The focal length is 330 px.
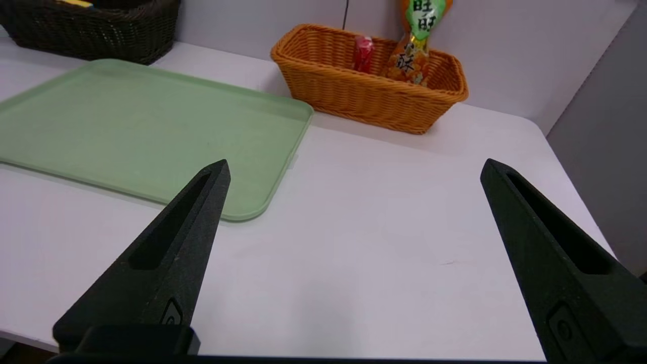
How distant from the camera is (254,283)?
28.6cm

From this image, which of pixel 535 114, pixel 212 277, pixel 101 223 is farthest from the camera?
pixel 535 114

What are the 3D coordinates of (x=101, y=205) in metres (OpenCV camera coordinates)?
(-0.226, 0.022, 0.327)

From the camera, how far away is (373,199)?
0.390 meters

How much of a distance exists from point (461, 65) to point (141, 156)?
1.804 ft

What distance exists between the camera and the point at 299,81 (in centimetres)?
49.1

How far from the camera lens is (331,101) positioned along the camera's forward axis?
51.1 centimetres

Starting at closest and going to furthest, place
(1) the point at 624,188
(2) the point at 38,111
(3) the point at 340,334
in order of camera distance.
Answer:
(3) the point at 340,334 < (2) the point at 38,111 < (1) the point at 624,188

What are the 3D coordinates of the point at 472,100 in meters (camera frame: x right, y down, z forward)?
(0.287, -0.164, 0.639)

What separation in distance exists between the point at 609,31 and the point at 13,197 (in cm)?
84.5

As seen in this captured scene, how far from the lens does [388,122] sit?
0.515 m

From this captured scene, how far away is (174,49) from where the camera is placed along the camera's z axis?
2.122 feet

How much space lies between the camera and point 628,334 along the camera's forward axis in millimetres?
60

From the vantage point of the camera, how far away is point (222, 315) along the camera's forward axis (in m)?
0.262

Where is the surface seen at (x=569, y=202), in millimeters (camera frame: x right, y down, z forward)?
(331, 26, 441)

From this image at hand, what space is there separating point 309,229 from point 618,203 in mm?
790

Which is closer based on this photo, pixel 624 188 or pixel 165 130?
pixel 165 130

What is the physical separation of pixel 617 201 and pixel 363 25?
2.270 ft

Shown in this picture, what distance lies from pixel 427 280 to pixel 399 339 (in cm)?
6.9

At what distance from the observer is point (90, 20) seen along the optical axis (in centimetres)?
49.0

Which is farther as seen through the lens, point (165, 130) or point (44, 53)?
point (44, 53)

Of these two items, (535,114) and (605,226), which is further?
(605,226)

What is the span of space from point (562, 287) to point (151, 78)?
1.958 ft
